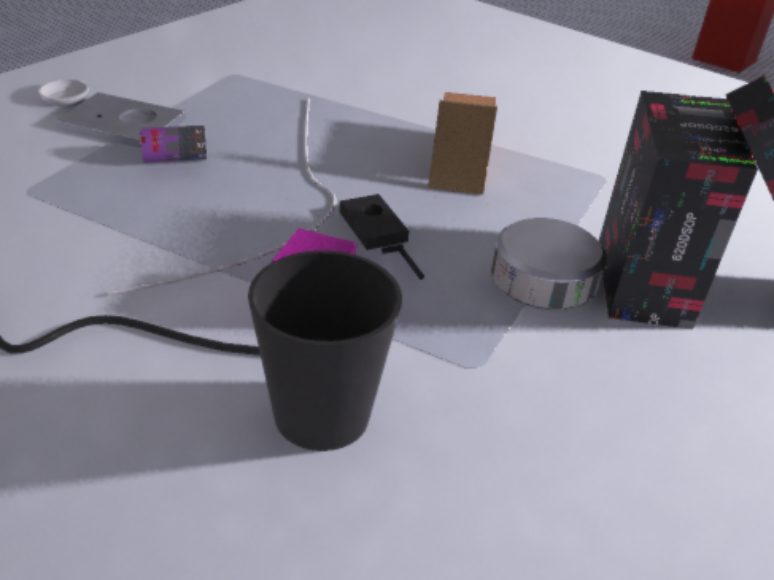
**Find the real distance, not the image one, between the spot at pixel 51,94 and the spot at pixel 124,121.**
0.119 metres

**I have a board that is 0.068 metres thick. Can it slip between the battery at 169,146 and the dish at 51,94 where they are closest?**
Yes

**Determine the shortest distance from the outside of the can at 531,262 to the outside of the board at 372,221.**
0.075 metres

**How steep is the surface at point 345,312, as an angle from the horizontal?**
82 deg

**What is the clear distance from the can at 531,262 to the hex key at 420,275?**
0.054 metres

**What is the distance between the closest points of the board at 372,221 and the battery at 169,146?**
0.151 metres

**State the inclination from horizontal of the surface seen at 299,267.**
82 deg

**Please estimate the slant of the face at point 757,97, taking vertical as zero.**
52 deg

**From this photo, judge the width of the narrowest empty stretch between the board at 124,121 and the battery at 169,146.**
0.007 metres

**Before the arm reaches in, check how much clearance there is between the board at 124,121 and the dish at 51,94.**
0.009 metres

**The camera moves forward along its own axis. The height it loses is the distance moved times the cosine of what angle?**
53 deg

